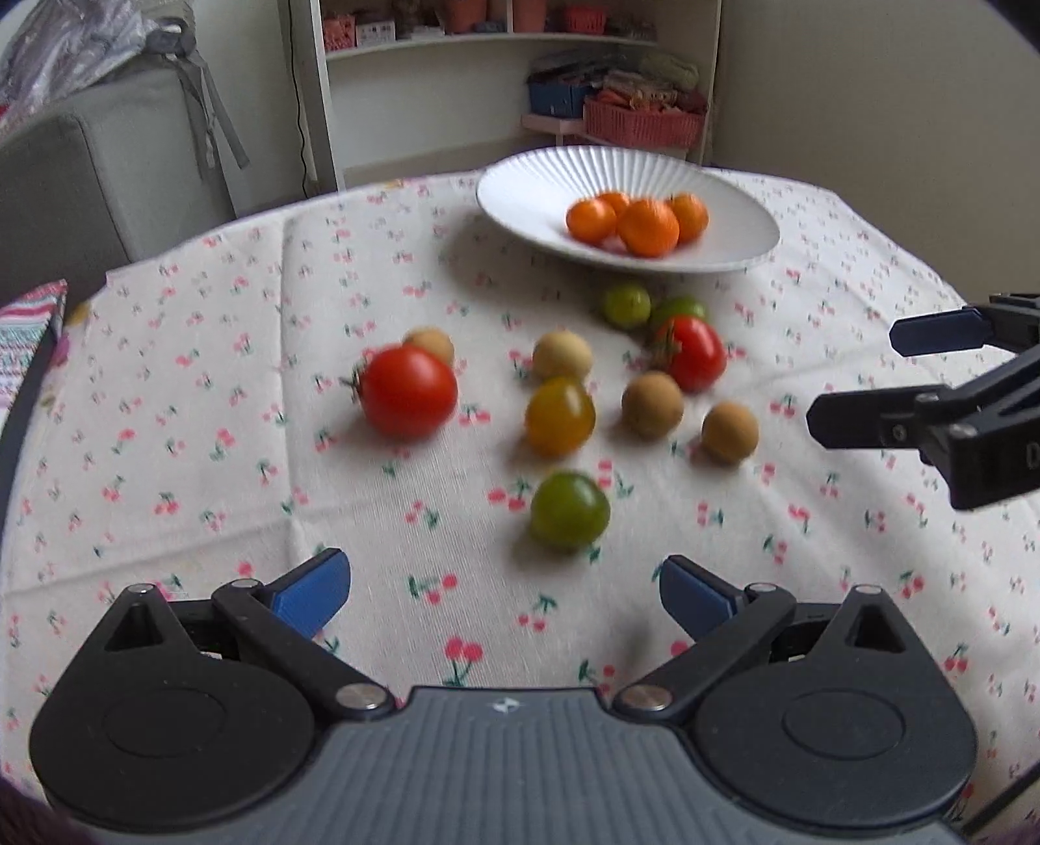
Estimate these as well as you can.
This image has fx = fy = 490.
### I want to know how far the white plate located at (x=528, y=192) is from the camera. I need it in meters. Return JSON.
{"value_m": 0.320}

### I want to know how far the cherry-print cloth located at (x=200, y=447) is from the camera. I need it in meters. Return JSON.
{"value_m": 0.203}

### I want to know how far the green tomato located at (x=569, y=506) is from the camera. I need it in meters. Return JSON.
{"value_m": 0.161}

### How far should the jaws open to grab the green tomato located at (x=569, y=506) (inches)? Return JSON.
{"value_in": 1.1}

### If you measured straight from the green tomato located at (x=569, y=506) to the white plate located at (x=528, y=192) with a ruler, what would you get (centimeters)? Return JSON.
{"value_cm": 26.0}

